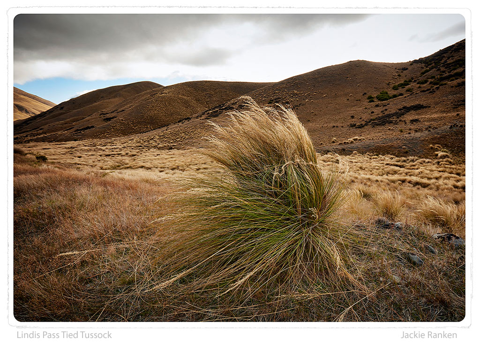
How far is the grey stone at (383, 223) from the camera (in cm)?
223.2
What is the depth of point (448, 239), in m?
1.88
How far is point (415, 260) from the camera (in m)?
1.60
